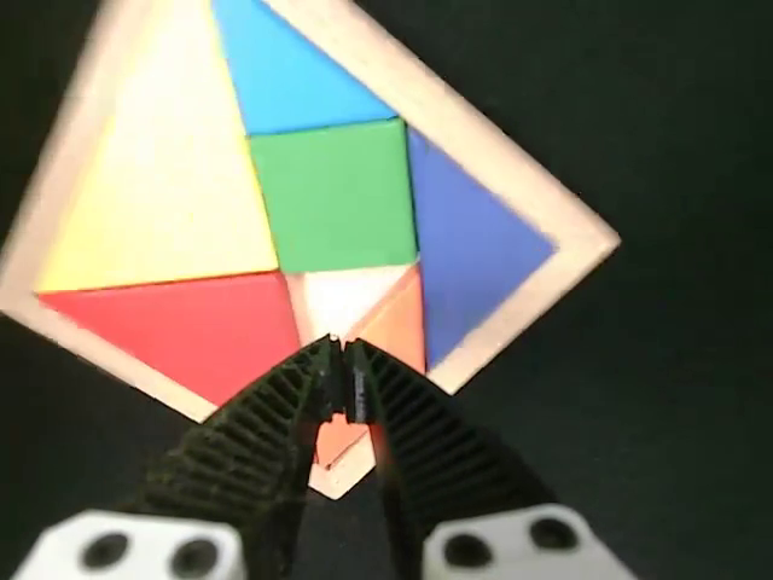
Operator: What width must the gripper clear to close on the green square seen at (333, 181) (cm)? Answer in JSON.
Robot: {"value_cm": 4}
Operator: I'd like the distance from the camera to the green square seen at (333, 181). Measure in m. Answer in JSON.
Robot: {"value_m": 0.14}
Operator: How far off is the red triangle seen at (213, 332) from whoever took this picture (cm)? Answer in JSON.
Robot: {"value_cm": 16}
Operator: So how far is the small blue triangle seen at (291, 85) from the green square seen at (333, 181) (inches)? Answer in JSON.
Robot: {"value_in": 1}
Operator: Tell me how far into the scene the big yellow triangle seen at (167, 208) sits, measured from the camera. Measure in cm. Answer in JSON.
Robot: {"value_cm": 15}
